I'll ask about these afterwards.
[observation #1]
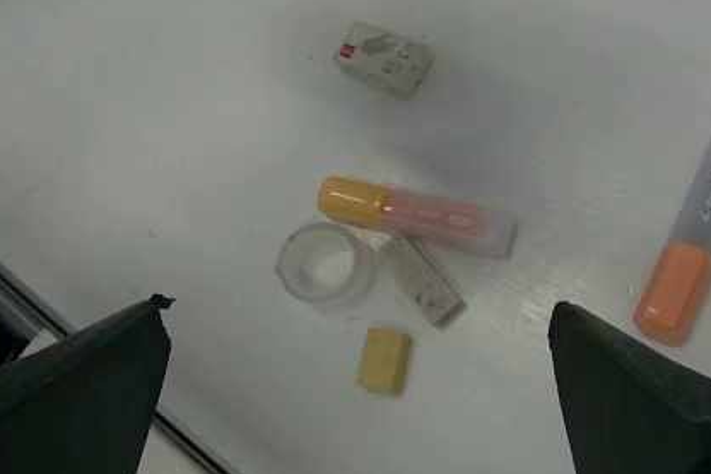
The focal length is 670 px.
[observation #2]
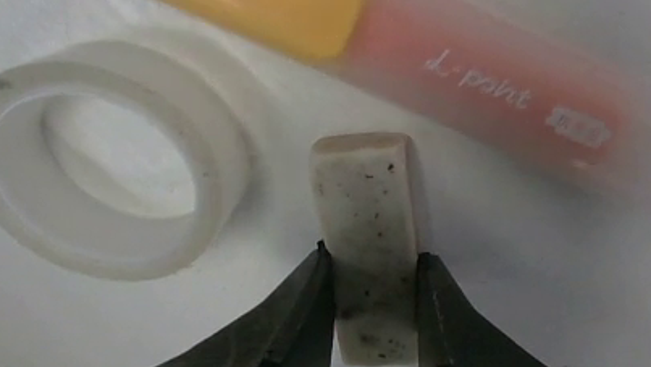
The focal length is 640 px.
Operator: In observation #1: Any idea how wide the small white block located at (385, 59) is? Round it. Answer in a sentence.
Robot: The small white block located at (385, 59) measures 3 centimetres across.
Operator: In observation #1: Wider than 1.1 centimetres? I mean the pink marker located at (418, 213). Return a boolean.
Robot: True
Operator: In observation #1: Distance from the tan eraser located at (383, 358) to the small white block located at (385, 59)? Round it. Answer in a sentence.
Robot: The vector from the small white block located at (385, 59) to the tan eraser located at (383, 358) has a length of 18 centimetres.
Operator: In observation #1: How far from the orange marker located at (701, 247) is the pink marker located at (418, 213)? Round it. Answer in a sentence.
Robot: The direct distance between the pink marker located at (418, 213) and the orange marker located at (701, 247) works out to 14 centimetres.
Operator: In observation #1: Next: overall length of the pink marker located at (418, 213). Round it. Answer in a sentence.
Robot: In the real world, the longest dimension of the pink marker located at (418, 213) is about 12 centimetres.
